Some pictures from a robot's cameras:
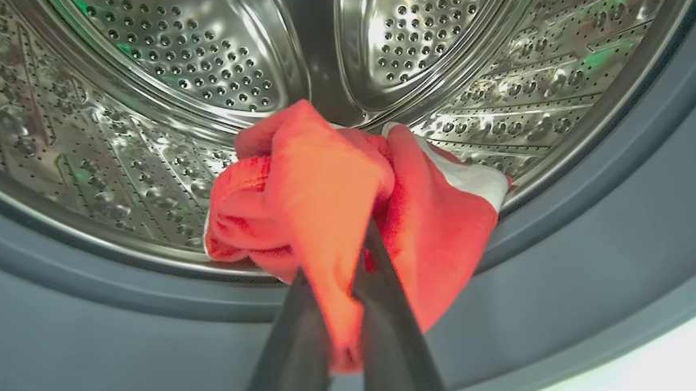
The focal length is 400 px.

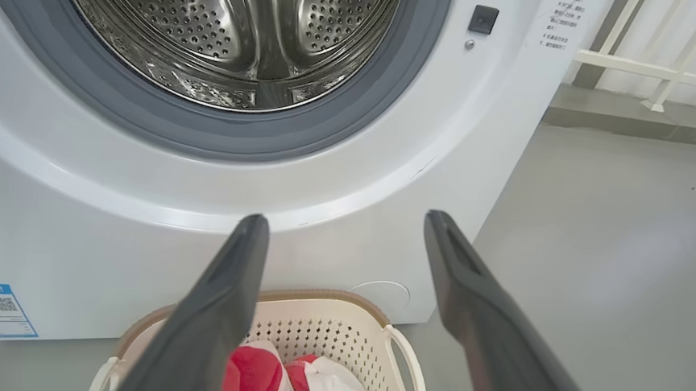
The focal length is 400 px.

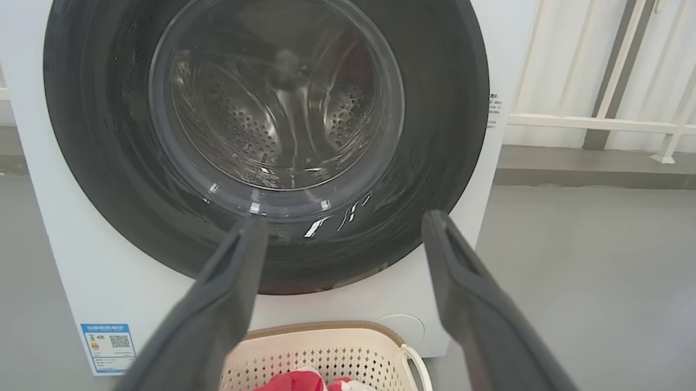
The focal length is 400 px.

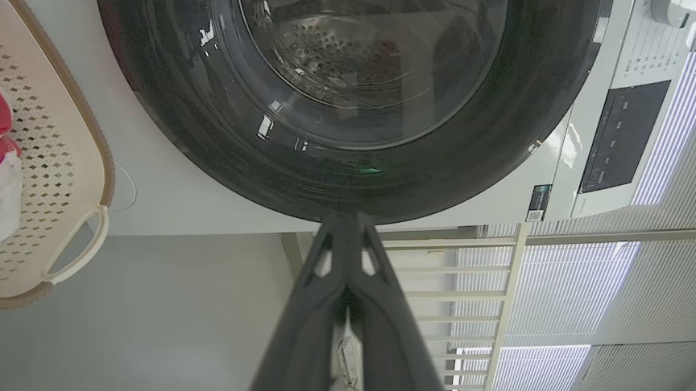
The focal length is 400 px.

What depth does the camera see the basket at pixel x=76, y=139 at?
Somewhere near 18.3 inches.
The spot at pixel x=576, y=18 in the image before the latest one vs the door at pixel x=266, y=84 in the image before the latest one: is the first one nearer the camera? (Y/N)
N.
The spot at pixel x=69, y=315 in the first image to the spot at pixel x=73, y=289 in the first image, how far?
0.5 inches or so.
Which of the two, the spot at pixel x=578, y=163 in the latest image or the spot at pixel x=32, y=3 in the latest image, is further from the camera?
The spot at pixel x=578, y=163 in the latest image is the more distant one.
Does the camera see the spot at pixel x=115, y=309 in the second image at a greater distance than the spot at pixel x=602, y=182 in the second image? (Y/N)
N.
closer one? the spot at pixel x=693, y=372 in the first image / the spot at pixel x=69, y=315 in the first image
Pretty sure it's the spot at pixel x=693, y=372 in the first image.
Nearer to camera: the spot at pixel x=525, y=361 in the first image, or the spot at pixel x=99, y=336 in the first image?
Pretty sure it's the spot at pixel x=525, y=361 in the first image.
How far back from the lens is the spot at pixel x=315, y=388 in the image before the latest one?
Around 21.8 inches.
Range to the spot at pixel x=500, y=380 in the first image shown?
Around 6.0 inches.
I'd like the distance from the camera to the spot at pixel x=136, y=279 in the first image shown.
The spot at pixel x=136, y=279 in the first image shown sits about 7.8 inches away.
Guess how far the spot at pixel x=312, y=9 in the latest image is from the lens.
Maybe 16.7 inches.
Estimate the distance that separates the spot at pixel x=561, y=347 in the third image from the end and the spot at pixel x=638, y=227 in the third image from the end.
19.4 inches or so.
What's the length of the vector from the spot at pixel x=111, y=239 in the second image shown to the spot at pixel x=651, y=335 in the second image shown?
Approximately 32.6 inches.
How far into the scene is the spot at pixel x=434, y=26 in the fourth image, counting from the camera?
I'd say 16.1 inches.
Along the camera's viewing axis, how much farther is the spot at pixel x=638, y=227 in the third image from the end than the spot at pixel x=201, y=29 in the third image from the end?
Close to 13.5 inches.
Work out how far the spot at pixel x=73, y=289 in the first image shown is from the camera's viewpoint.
Maybe 7.0 inches.
